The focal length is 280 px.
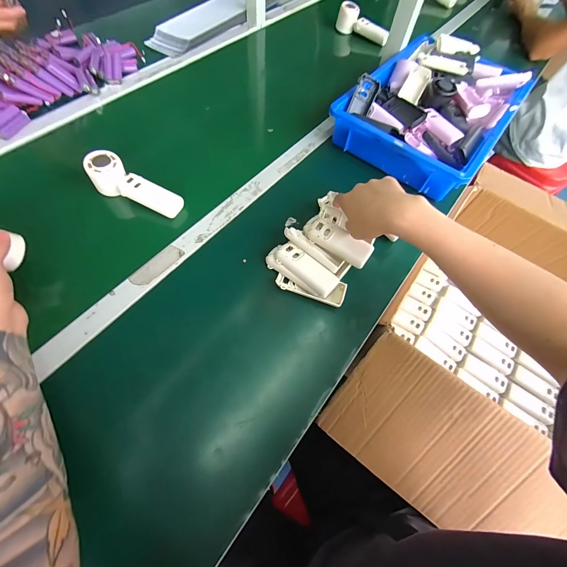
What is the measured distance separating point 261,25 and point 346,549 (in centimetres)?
123.1

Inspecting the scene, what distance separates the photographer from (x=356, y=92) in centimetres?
55.2

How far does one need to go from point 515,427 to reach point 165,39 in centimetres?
109.0

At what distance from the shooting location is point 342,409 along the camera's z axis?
18.02 inches

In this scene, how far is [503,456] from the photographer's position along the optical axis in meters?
0.391

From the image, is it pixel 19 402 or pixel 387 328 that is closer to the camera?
pixel 19 402

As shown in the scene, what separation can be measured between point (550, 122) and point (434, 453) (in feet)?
3.781

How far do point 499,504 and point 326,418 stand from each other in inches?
10.30

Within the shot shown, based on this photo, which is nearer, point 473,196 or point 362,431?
point 362,431

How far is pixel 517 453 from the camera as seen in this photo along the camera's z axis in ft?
1.260

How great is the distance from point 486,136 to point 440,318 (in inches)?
15.59

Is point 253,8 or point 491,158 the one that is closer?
point 253,8

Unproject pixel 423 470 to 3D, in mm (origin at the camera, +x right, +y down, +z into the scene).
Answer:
(213, 284, 424)

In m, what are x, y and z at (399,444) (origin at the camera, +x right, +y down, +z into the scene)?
(0.180, 0.248, 0.431)

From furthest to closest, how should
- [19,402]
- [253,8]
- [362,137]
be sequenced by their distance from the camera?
[253,8]
[362,137]
[19,402]

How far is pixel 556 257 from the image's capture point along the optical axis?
0.592m

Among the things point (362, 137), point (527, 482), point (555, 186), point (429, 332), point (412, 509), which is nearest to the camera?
point (527, 482)

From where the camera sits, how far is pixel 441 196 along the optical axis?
0.530m

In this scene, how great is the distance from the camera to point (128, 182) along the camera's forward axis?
47.9 centimetres

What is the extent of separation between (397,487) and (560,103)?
49.52 inches

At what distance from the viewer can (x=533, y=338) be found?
279mm

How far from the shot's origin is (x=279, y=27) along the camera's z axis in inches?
50.07

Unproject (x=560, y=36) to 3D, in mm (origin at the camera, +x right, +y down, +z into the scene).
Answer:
(768, -686, 775)
